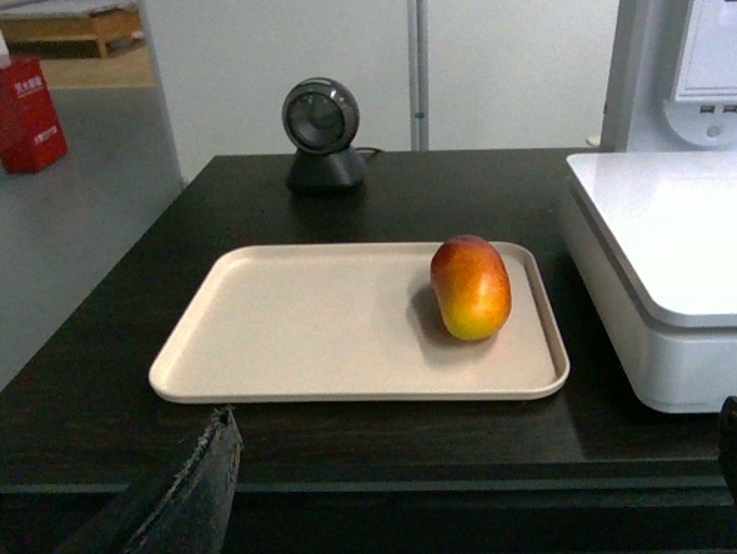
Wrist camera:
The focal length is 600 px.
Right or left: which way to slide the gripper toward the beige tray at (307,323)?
My answer: left.
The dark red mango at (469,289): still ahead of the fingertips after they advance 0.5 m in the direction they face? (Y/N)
N.
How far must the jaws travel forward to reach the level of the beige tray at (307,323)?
The beige tray at (307,323) is 33.3 cm ahead.
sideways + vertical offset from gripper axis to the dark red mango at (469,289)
Shift 2.8 cm right and 15.8 cm down.
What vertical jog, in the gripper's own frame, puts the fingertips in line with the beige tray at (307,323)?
Move the gripper 20.9 cm down.
